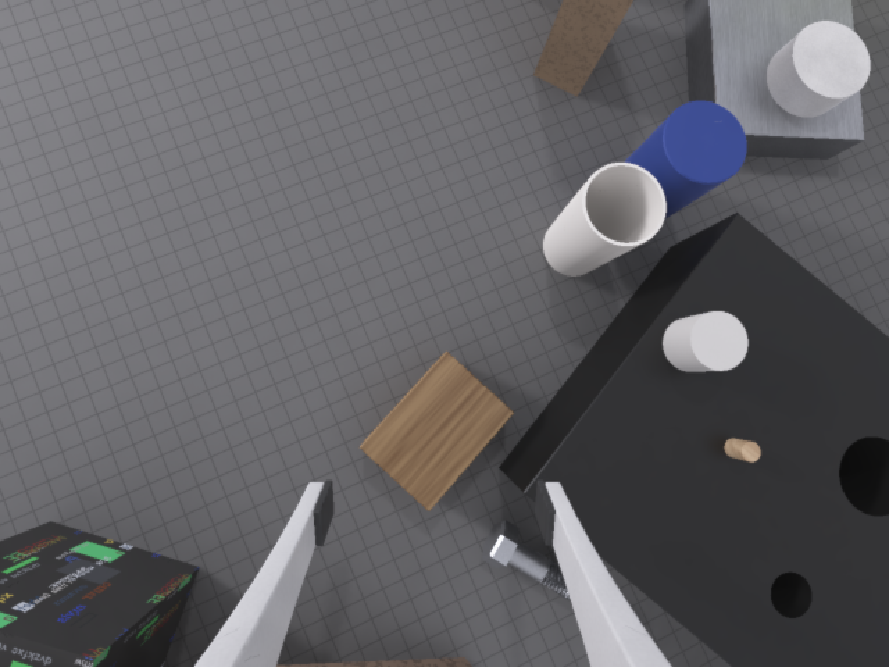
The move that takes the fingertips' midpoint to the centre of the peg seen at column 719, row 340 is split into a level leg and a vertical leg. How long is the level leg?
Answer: 121 mm
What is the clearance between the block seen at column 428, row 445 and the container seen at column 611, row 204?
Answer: 74 mm
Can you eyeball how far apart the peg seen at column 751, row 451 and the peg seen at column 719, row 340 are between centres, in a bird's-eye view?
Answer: 46 mm
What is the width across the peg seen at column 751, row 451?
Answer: 8 mm
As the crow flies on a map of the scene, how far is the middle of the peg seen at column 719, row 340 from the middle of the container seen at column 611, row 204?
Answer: 64 mm
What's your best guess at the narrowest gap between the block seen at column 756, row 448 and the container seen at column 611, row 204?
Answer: 24 mm
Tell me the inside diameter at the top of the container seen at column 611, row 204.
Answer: 33 mm
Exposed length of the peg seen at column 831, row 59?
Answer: 17 mm
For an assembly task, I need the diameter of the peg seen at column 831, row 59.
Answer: 41 mm
